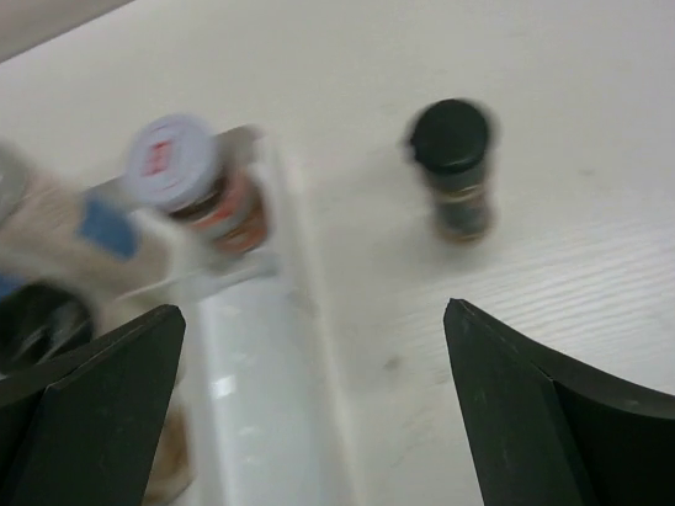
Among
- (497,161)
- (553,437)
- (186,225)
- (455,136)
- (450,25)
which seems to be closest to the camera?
(553,437)

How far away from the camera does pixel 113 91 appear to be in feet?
1.554

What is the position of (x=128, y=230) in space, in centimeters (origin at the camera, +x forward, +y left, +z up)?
(31.8, 13.9, 1.5)

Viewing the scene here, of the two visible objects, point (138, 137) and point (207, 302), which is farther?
point (207, 302)

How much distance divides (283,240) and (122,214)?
109 millimetres

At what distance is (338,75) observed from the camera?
39.4 cm

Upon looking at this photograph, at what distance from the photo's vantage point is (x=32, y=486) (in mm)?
74

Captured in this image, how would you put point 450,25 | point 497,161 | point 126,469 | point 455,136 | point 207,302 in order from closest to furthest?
point 126,469
point 455,136
point 497,161
point 207,302
point 450,25

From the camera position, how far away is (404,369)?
0.300m

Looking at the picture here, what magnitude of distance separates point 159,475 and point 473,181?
239mm

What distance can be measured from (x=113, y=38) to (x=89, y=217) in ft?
1.013

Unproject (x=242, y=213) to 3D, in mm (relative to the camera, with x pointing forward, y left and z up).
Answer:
(315, 62, 26)

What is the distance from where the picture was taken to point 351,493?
283 millimetres

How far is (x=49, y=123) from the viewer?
0.488 m

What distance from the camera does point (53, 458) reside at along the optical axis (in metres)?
0.080

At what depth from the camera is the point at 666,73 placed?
31.3cm

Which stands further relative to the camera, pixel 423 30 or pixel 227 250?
pixel 423 30

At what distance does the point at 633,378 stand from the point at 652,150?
0.141 m

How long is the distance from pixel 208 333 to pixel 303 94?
0.206 metres

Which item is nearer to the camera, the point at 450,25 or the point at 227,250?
the point at 227,250

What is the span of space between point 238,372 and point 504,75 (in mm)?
282

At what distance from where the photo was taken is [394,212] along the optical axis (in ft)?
1.109

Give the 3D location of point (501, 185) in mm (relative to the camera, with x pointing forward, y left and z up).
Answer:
(322, -109, 45)
